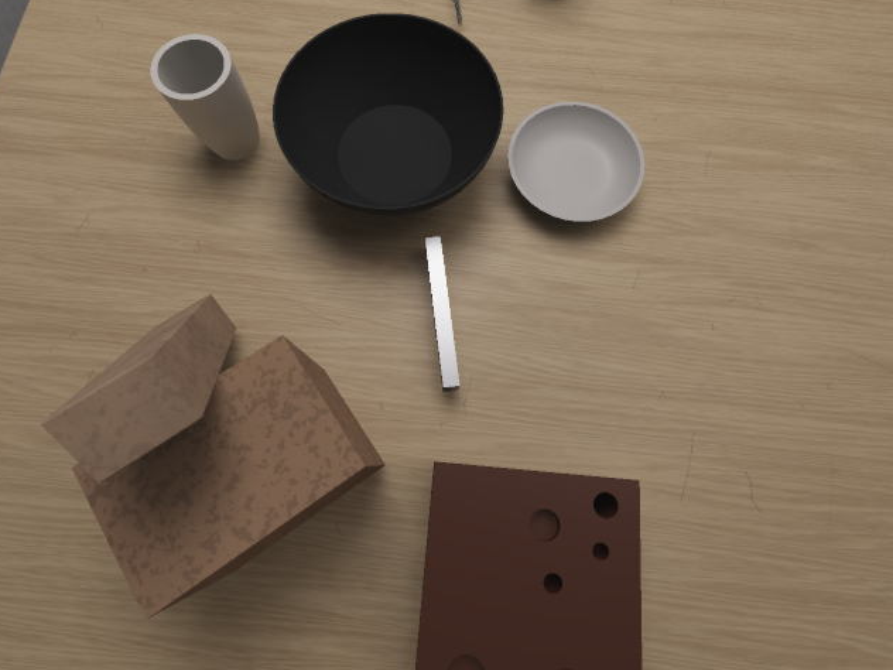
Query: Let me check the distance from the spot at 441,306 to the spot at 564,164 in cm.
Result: ~14.8 cm
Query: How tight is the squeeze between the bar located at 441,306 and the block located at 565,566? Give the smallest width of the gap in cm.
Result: ~4.5 cm
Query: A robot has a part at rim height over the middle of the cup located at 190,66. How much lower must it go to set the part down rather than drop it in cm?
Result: ~6.3 cm
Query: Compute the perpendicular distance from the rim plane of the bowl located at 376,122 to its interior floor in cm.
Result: ~5.1 cm
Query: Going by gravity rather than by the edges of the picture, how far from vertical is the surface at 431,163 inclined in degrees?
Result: ~90°
